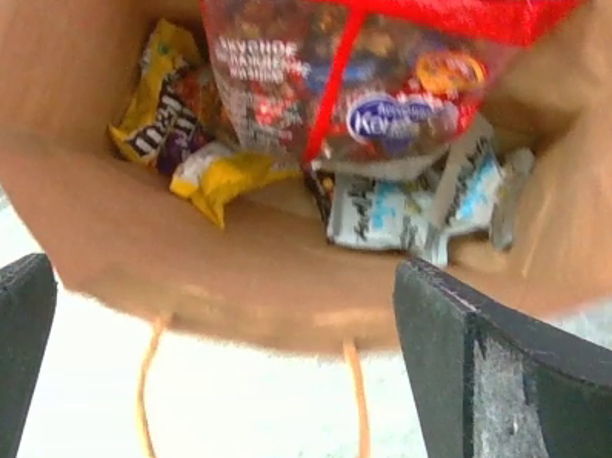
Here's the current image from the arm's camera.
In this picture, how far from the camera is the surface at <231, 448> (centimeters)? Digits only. 49.1
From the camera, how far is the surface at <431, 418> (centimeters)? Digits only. 12.7
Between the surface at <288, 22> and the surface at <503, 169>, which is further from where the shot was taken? surface at <503, 169>
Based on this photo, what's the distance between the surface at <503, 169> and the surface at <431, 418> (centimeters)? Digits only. 35.7
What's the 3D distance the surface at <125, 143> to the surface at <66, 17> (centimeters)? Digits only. 15.4
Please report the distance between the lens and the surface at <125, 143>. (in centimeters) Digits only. 43.8
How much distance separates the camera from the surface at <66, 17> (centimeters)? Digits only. 29.1
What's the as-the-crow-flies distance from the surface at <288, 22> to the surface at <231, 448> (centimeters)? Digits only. 34.1
